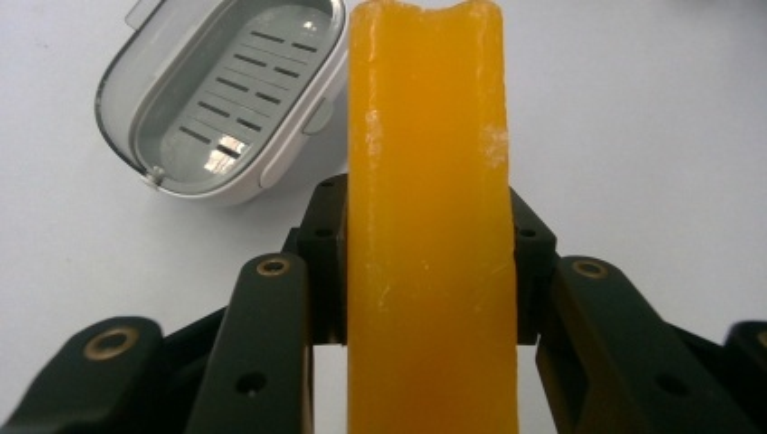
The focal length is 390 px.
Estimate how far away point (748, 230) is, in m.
0.211
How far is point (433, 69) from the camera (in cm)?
8.2
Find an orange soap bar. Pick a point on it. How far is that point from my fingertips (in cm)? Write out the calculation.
Where the fingertips would meet: at (401, 200), depth ≈ 10.8 cm
Orange soap bar: at (429, 237), depth ≈ 7.7 cm
Ahead = object depth - fingertip depth = 7.7 - 10.8 = -3.1 cm
Right of the fingertips ≈ 0.4 cm
Down from the fingertips ≈ 0.9 cm
Straight-line distance = √(ahead² + right² + down²) = √((-3.1)² + 0.4² + 0.9²) = 3.3 cm
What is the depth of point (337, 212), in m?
0.092
